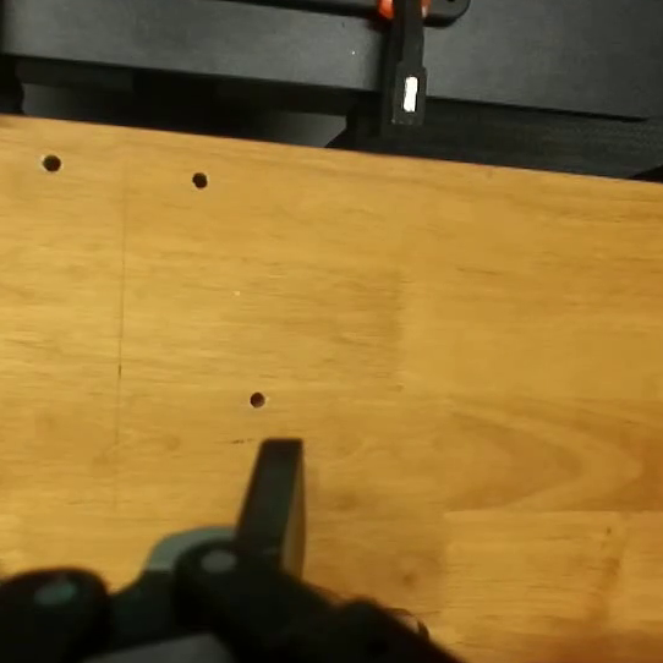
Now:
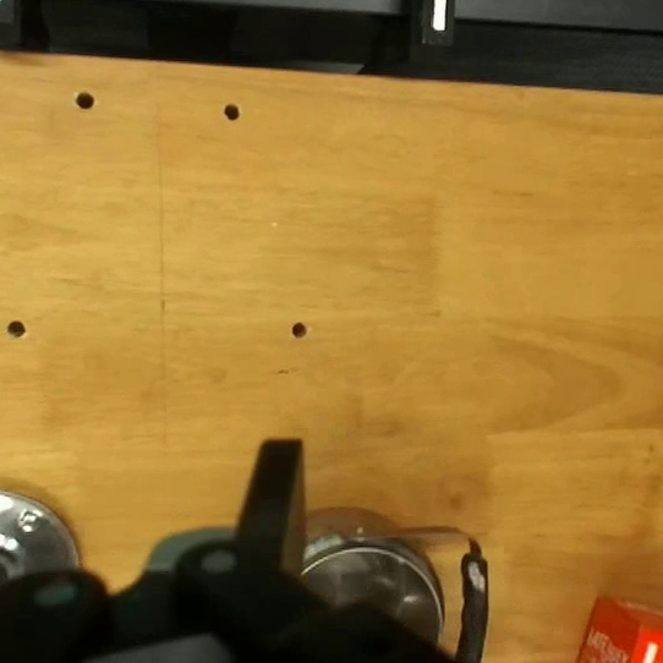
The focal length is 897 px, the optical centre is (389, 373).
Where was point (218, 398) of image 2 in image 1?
[171, 465]
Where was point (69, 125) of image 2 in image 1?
[34, 187]
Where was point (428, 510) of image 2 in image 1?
[380, 587]
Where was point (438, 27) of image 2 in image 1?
[408, 108]
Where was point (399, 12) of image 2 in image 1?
[373, 89]
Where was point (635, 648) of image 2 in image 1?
out of view
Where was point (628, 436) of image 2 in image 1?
[586, 517]
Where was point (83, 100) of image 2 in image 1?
[50, 163]
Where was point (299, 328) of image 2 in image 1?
[257, 398]
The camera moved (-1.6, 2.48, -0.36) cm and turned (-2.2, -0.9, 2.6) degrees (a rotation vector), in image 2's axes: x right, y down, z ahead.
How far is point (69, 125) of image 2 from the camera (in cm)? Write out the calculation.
Match in image 1: (34, 187)
Lens distortion: small
Without the rotation = (34, 187) rotated by (2.2, 0.9, -2.6) degrees = (38, 168)
Parallax in y = 168 - 125 = 43 px
Pixels from centre = 168 - 373 = -205 px
Depth = (focal length * move down - pixels from centre * move ahead) / parallax = (897 * 2.48 - (-205) * (-0.36)) / 43 = (2224.56 - 73.8) / 43 = 2150.76 / 43 = 50.0 cm
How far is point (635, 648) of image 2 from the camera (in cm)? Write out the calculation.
Match in image 1: out of view, so can't triangulate
Depth by eye ≈ 54.7 cm
